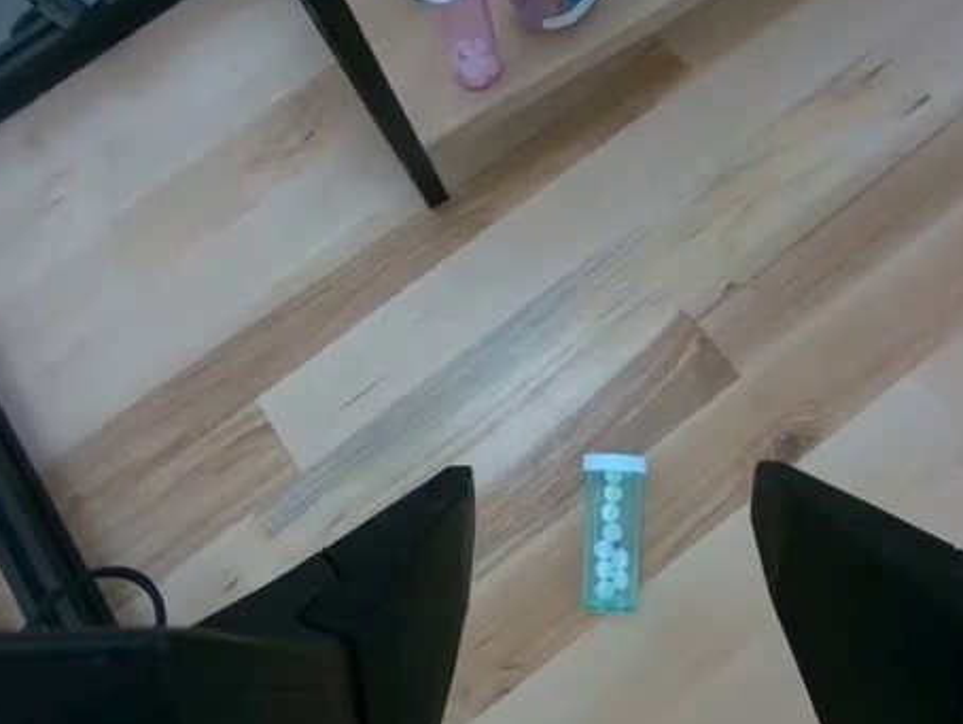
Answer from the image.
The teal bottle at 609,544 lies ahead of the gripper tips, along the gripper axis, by 14.8 centimeters.
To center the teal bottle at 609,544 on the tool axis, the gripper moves 1.4 centimeters to the right and 10.7 centimeters down.
